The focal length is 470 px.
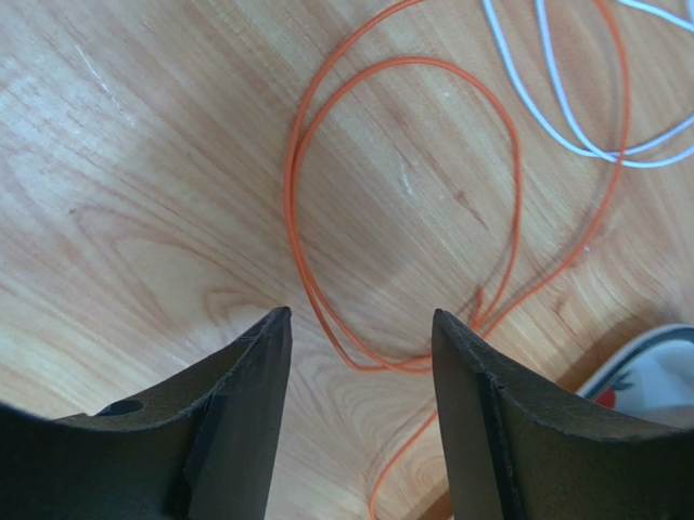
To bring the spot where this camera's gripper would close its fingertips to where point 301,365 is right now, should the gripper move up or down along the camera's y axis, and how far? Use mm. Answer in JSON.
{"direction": "down", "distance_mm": 19}

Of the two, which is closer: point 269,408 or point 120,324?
point 269,408

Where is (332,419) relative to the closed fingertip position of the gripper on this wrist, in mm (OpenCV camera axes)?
(-10, 43, 35)

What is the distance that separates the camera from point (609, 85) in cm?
16.9

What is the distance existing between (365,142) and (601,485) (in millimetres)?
120

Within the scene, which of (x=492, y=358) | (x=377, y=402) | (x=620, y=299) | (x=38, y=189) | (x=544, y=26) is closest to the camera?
(x=492, y=358)

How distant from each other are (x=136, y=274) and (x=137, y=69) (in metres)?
0.057

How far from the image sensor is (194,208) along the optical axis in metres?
0.140

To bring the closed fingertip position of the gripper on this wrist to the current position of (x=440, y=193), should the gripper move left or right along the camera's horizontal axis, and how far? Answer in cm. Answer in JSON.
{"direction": "right", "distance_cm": 2.9}

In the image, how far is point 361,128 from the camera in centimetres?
14.6

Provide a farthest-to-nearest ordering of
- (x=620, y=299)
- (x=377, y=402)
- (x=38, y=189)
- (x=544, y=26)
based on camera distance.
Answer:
1. (x=620, y=299)
2. (x=377, y=402)
3. (x=544, y=26)
4. (x=38, y=189)

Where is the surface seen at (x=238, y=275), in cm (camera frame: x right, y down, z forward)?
(-3.5, 0.5, 15.1)

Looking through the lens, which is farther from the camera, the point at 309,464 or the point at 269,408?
the point at 309,464

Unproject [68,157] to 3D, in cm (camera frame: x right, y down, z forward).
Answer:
(-7.3, -2.7, 12.5)

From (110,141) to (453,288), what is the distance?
125 mm

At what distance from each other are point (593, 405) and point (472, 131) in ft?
0.349

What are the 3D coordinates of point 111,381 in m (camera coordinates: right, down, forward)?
(-0.075, 0.039, 0.150)

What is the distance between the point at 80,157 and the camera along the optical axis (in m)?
0.126

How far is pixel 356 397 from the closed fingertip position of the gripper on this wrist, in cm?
4.9

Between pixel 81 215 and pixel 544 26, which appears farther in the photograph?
pixel 544 26

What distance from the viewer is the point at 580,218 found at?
18.7 cm

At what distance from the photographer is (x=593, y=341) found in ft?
0.713

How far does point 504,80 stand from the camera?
15.6 centimetres

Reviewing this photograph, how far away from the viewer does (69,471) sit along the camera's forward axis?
43 millimetres

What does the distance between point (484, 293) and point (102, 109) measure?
0.144 meters

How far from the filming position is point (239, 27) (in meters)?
0.127

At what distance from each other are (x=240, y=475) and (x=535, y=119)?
147mm
